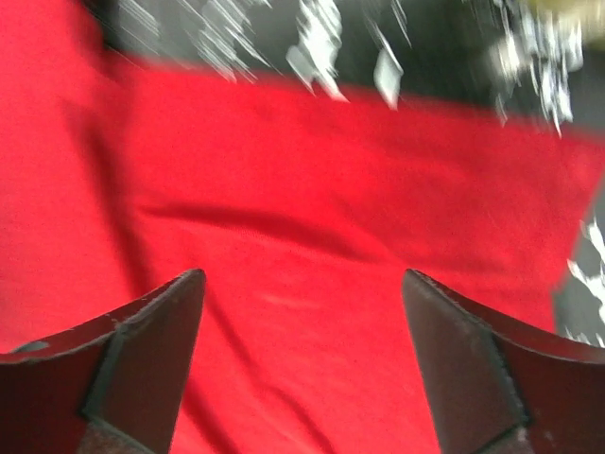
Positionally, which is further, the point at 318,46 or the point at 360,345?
the point at 360,345

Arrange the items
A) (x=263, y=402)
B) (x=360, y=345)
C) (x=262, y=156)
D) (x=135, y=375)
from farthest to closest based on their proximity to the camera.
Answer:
1. (x=263, y=402)
2. (x=360, y=345)
3. (x=262, y=156)
4. (x=135, y=375)

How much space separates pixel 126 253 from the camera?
0.32 meters

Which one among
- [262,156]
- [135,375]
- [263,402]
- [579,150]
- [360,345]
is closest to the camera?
[135,375]

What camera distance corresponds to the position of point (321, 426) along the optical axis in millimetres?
322

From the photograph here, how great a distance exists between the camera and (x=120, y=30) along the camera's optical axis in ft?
0.89

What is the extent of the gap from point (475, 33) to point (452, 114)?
0.152 feet

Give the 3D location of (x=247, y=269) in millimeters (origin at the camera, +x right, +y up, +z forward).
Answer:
(-47, -30, 297)

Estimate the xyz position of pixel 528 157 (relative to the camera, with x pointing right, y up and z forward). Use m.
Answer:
(0.136, 0.045, 0.223)

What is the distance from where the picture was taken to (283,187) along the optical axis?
0.27 m

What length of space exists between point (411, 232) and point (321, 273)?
0.07m

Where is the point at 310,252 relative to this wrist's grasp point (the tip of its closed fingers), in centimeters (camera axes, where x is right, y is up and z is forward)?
(0.5, 0.4, 12.9)

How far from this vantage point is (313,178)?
26.2 centimetres

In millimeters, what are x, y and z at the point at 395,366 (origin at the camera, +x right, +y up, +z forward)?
(69, -105, 287)

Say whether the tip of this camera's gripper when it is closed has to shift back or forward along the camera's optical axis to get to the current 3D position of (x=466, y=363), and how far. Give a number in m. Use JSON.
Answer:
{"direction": "back", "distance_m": 0.057}

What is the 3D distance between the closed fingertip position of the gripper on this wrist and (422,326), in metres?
0.05

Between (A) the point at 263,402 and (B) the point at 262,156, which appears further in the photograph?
(A) the point at 263,402

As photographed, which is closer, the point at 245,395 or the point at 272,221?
the point at 272,221

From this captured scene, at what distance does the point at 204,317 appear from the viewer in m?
0.32

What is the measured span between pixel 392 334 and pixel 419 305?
16.1 centimetres

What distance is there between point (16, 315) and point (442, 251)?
1.412 ft

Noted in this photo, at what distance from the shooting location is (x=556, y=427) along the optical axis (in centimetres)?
6.2

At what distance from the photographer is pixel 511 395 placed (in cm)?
7.2

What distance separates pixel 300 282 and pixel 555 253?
17.5 centimetres

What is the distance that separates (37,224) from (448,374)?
0.38 m

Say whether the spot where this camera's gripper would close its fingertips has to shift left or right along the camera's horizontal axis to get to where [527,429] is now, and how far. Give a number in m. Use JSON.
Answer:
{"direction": "right", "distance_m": 0.043}

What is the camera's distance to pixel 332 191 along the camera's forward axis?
0.858 feet
